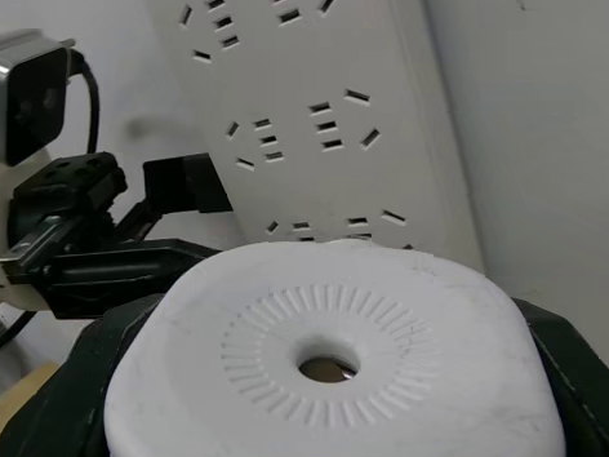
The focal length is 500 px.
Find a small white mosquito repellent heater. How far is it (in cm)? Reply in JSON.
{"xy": [333, 403], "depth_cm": 6.3}
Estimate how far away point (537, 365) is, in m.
0.065
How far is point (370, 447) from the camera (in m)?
0.057
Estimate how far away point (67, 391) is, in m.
0.065
